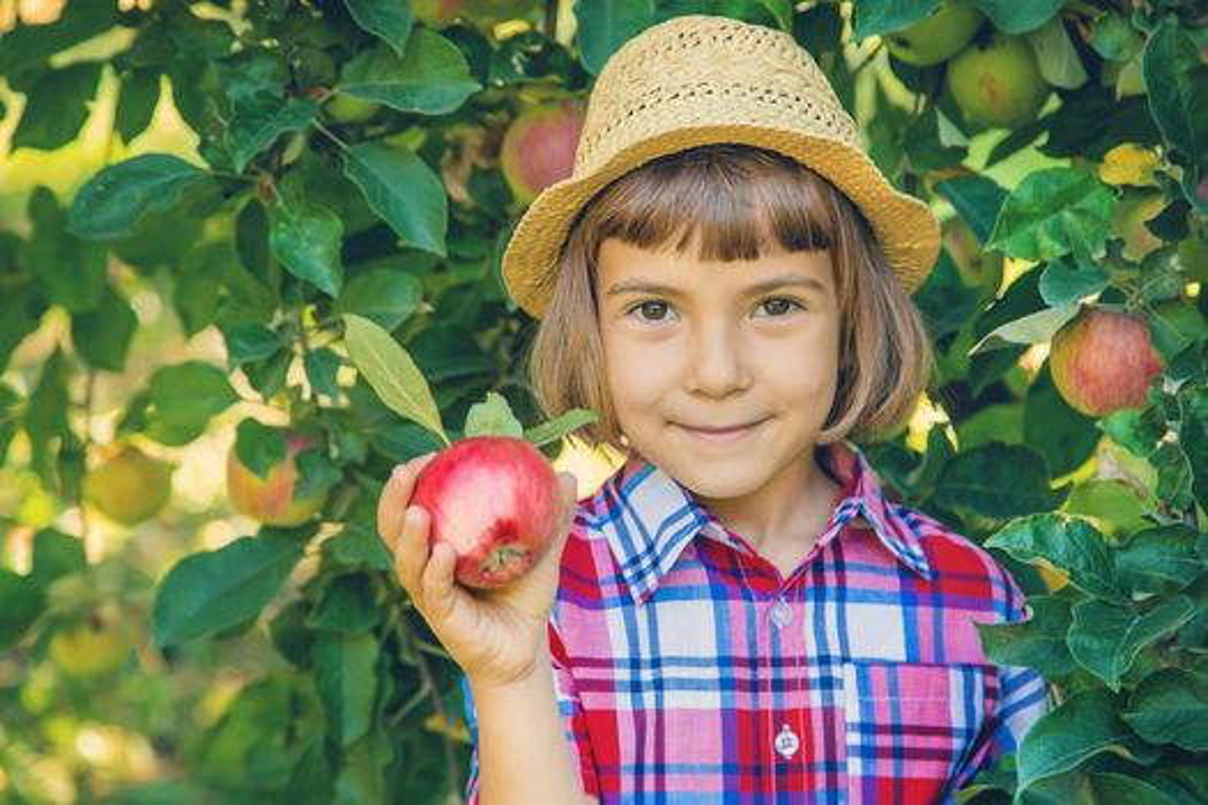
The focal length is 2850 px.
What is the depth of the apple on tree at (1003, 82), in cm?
142.3
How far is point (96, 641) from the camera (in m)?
1.750
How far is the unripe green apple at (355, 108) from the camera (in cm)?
141.0
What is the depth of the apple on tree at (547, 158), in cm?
144.3
